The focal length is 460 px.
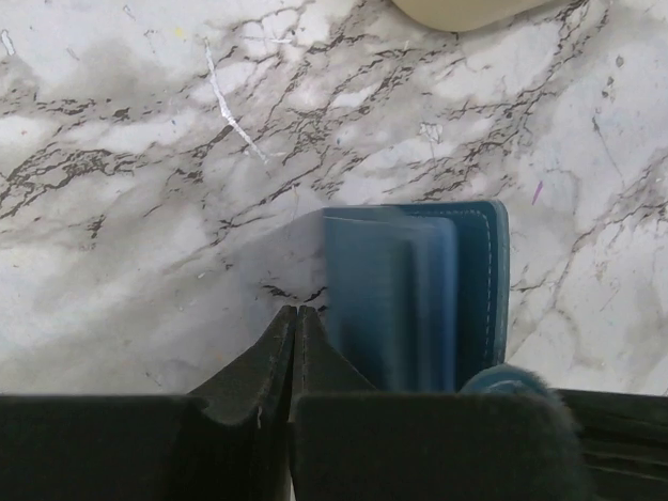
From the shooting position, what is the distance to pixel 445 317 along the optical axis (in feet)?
0.440

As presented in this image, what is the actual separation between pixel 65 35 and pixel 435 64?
0.133 m

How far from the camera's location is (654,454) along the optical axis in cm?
7.2

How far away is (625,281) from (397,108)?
0.167m

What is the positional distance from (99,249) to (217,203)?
4.0cm

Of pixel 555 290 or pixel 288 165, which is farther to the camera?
pixel 555 290

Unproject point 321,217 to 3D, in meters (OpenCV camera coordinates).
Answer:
(-0.005, -0.012, 0.174)

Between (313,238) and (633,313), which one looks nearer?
(313,238)

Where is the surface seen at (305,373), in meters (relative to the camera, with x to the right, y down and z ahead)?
(-0.006, 0.024, 0.088)

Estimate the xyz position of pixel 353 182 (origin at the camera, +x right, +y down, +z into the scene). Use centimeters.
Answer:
(0.7, -2.6, 17.9)

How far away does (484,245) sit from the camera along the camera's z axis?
0.133 m

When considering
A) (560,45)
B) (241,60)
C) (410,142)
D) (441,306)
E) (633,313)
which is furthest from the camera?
(633,313)

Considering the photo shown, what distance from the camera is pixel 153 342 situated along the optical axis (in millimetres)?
152

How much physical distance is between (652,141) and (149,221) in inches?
10.13

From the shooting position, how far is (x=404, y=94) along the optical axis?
7.27 inches

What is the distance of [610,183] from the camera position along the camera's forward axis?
0.240 m

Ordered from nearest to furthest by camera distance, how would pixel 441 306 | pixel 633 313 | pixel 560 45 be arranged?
pixel 441 306, pixel 560 45, pixel 633 313

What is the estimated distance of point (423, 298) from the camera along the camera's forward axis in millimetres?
134

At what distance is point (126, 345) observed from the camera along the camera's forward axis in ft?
0.489

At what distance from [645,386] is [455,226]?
0.699 ft

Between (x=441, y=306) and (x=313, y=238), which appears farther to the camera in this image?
(x=313, y=238)

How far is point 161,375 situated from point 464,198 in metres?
0.140

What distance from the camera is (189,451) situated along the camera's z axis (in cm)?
3.5
